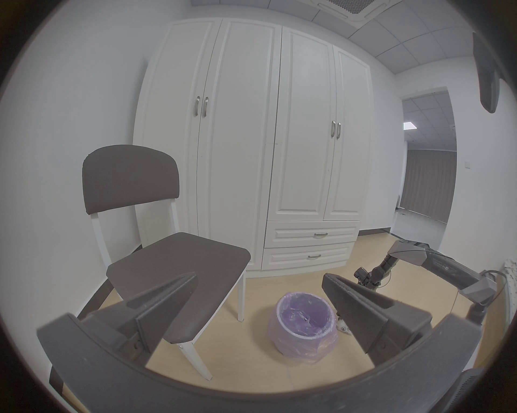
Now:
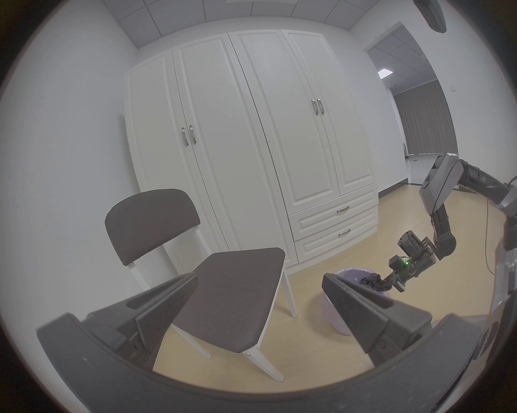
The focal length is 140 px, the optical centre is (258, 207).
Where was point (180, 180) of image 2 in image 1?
[175, 147]
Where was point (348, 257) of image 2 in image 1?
[310, 280]
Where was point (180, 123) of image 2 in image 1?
[198, 91]
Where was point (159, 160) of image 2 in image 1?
[162, 119]
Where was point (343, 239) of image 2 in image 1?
[311, 262]
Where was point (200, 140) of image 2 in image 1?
[210, 116]
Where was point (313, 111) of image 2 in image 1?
[329, 132]
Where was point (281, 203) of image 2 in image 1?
[265, 207]
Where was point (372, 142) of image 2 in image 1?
[371, 182]
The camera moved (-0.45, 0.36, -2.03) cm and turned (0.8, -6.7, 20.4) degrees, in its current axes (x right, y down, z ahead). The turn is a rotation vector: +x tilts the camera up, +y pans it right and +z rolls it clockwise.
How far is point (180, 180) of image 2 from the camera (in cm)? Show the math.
Same point in image 1: (175, 147)
Lens distortion: too large to triangulate
Estimated depth ≈ 70.5 cm
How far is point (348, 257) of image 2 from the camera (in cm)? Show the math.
Same point in image 1: (310, 280)
Lens distortion: too large to triangulate
Estimated depth ≈ 87.6 cm
